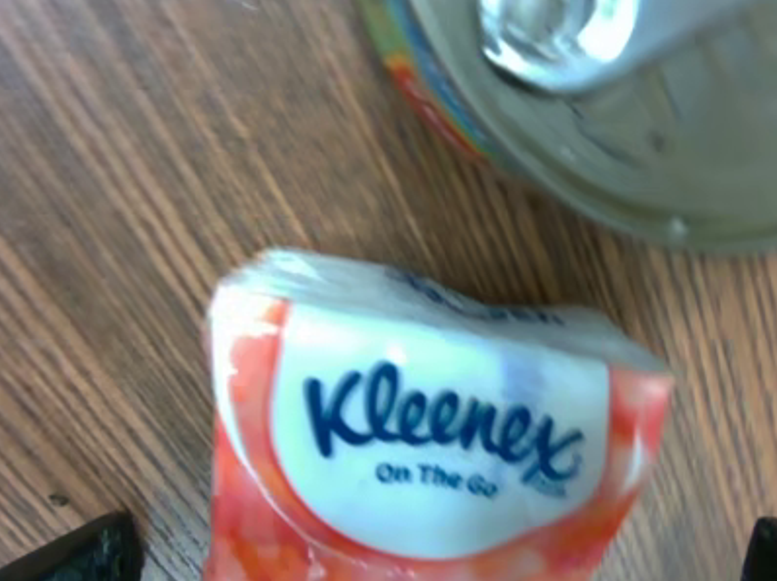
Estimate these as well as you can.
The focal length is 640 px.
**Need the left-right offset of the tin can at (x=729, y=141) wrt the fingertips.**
3.0 centimeters right or so.

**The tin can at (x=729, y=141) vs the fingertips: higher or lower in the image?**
In the image, the tin can at (x=729, y=141) appears higher than the fingertips.

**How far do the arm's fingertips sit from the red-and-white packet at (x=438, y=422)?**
I'd put it at 3.6 centimeters.

